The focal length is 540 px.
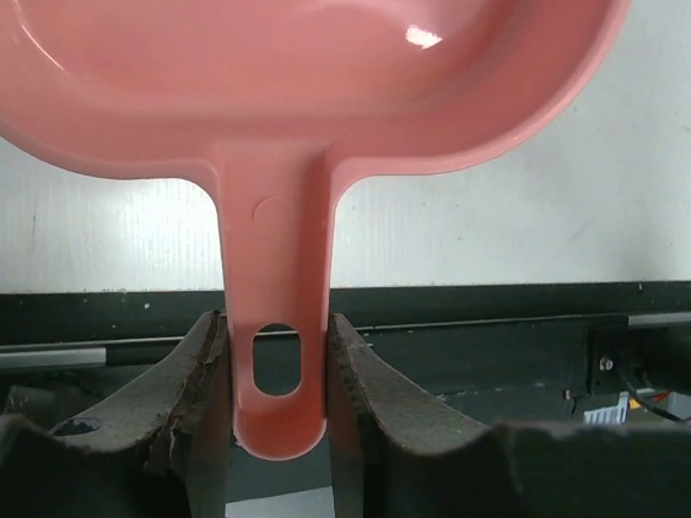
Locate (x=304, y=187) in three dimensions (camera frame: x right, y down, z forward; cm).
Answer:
(-0.9, -1.6, 12.1)

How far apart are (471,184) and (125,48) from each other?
15.72 inches

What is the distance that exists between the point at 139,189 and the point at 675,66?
0.586 metres

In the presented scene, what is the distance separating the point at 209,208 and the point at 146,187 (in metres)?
0.046

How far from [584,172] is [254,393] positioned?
0.513 m

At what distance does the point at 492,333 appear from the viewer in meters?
0.519

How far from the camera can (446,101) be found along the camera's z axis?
131mm

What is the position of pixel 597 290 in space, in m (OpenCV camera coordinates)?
(0.260, 0.032, 0.584)

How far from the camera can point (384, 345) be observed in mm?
459

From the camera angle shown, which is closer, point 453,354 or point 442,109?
point 442,109

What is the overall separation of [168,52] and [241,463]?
0.342m

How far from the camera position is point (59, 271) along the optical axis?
325 millimetres

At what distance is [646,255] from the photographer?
0.617 meters

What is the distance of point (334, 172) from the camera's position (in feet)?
0.387

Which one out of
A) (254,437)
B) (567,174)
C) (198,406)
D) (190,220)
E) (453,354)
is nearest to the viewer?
(198,406)

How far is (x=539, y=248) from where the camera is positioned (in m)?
0.535

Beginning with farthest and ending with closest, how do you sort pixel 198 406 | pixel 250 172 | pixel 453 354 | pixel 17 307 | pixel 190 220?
pixel 453 354, pixel 190 220, pixel 17 307, pixel 250 172, pixel 198 406

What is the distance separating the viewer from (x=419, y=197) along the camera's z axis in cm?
46.0

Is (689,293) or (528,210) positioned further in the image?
(689,293)

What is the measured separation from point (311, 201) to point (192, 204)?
0.865 ft

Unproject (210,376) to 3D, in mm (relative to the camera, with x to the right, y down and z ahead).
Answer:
(-24, 21, 93)

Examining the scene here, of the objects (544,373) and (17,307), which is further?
(544,373)

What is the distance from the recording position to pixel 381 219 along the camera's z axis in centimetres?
44.3
